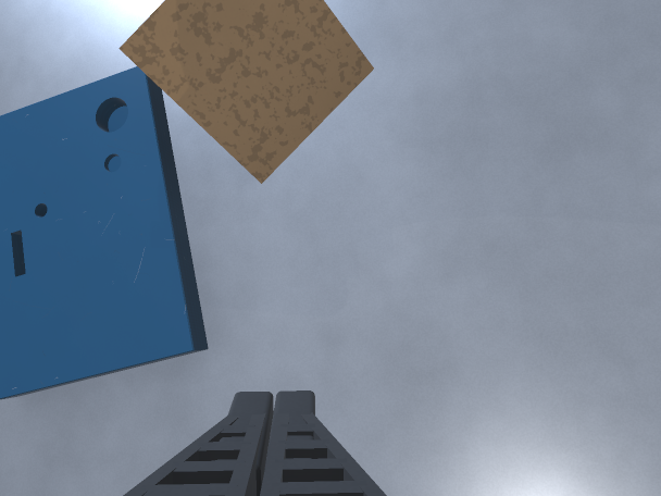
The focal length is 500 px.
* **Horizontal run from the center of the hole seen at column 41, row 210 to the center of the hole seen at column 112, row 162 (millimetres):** 44
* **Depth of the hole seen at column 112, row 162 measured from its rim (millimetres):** 3
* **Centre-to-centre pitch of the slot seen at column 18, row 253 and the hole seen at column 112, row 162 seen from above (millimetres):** 66
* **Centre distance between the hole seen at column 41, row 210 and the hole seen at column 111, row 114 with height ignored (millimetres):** 60
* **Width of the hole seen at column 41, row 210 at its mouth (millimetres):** 7
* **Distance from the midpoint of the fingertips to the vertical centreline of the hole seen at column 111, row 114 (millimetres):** 168
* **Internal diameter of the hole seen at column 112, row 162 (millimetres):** 9
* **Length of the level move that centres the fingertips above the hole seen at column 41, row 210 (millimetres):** 168
